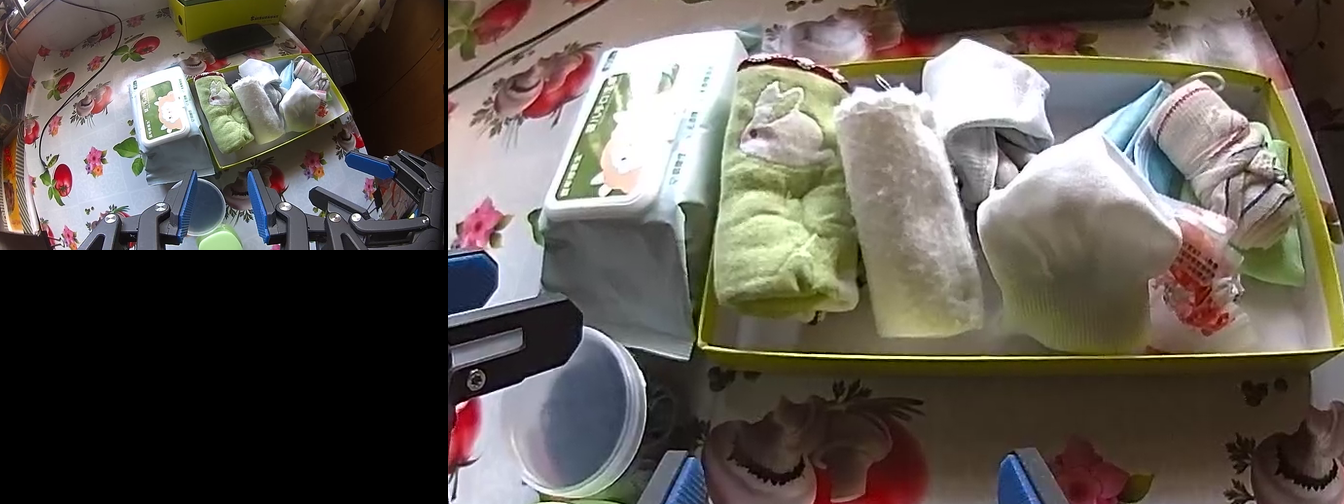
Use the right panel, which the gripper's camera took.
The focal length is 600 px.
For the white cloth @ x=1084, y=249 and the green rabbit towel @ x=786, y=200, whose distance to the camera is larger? The green rabbit towel is further away.
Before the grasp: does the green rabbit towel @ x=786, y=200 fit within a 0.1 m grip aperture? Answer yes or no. Yes.
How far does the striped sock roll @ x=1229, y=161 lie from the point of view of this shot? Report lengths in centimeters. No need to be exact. About 21 cm.
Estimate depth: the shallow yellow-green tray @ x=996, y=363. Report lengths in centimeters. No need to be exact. It's 22 cm away.
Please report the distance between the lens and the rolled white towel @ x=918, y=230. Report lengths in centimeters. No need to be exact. Maybe 23 cm.
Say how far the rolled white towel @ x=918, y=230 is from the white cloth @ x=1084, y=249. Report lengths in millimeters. My estimate is 65 mm.
